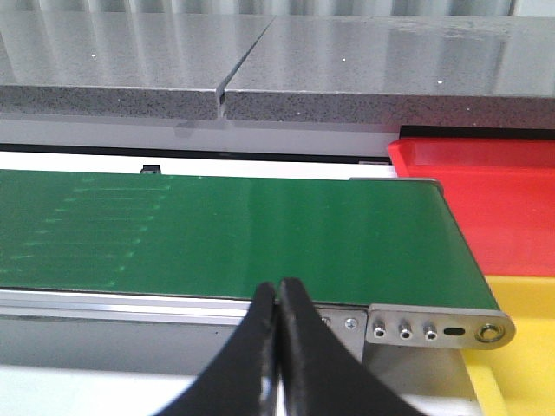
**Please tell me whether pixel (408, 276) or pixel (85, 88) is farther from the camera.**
Pixel (85, 88)

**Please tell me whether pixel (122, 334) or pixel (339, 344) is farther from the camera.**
Pixel (122, 334)

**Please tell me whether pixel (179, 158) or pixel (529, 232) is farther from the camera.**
Pixel (179, 158)

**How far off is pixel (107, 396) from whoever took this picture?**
About 27 cm

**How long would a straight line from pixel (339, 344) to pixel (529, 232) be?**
About 42 cm

